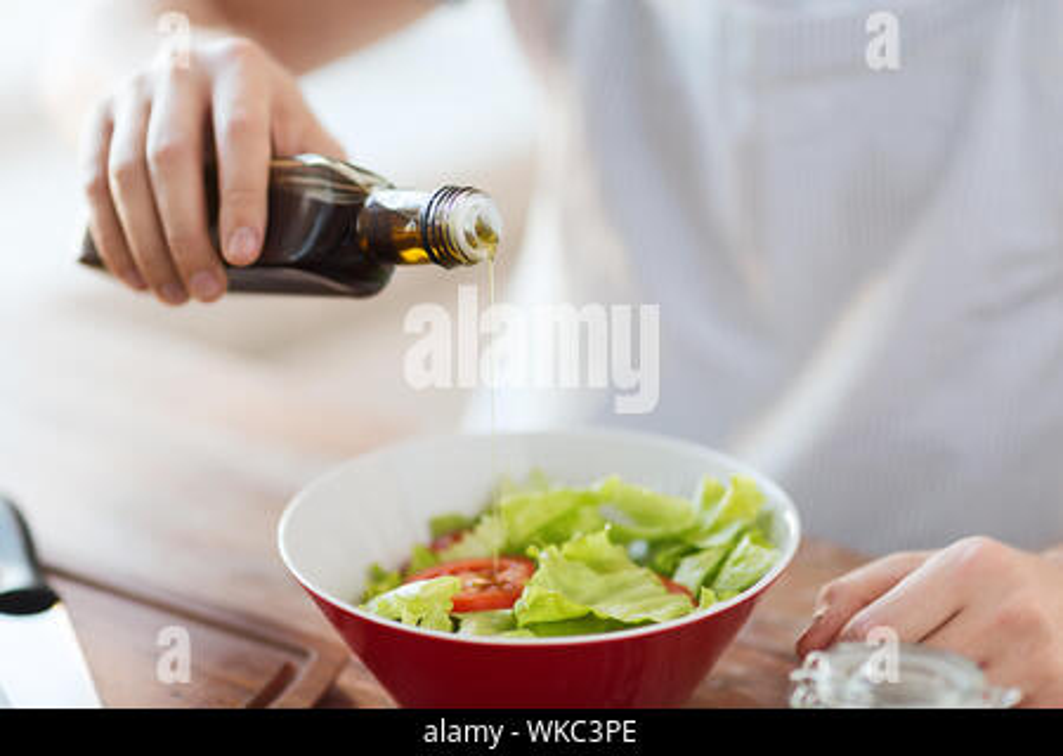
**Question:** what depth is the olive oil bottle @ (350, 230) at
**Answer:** Estimated at 72.5 cm.

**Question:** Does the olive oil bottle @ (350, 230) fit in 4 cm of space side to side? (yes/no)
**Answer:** no

